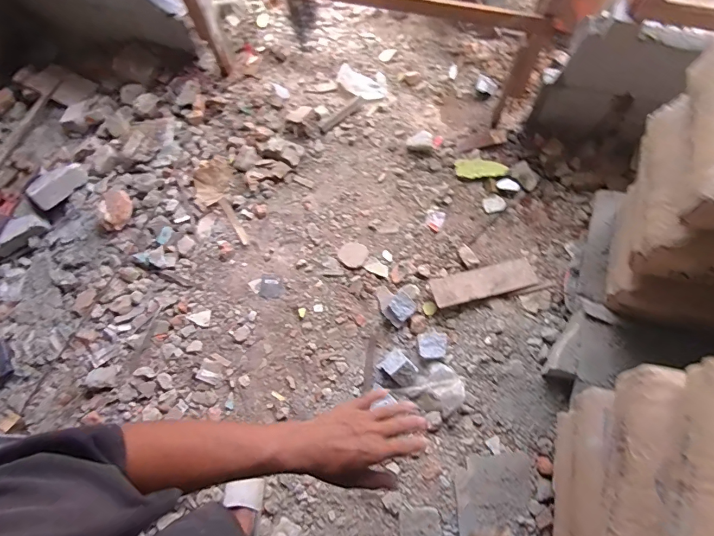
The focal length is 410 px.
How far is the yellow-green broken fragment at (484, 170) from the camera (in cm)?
147.3
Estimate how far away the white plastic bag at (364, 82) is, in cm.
168.1
